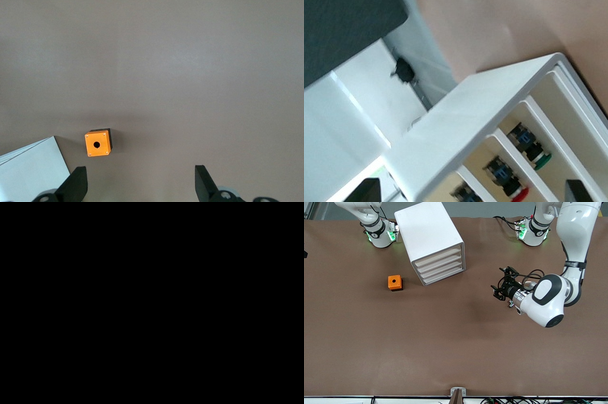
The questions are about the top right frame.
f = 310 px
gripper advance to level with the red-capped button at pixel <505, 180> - 32.0 centimetres
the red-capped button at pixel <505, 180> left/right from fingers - 3.1 centimetres to the right
